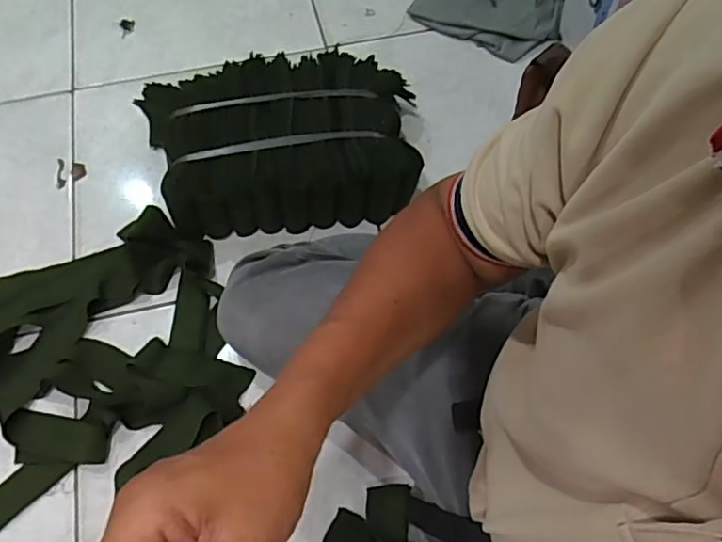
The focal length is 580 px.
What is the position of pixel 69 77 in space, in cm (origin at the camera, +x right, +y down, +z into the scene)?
(-46.7, -30.9, 92.8)

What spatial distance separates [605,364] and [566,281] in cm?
5.3

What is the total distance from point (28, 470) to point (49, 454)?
26 millimetres

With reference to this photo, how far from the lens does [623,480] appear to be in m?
0.24

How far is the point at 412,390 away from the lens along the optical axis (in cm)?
52.0

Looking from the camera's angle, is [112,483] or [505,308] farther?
[112,483]

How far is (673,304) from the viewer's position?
217 millimetres

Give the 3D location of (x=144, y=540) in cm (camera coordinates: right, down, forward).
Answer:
(-8.4, 10.5, 22.2)

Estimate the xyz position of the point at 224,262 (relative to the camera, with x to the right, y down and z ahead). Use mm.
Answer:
(-179, -12, 761)

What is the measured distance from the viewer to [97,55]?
0.95m

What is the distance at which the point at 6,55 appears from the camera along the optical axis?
95.4 cm

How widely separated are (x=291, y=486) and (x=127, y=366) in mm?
490

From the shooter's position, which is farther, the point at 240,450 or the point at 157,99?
the point at 157,99

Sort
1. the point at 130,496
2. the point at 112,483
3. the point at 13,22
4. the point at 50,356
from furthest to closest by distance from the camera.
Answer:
the point at 13,22 → the point at 50,356 → the point at 112,483 → the point at 130,496

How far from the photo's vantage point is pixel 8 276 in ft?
2.47

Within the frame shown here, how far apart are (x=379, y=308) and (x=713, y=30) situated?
0.708 feet

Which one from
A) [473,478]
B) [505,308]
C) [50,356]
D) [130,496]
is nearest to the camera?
[130,496]

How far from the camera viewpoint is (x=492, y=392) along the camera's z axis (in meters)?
0.41

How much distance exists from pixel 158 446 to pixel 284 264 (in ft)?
0.82

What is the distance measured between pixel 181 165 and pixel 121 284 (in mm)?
169

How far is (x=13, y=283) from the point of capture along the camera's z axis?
0.74 metres

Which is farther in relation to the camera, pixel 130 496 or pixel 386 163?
pixel 386 163

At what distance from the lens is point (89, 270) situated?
744 mm
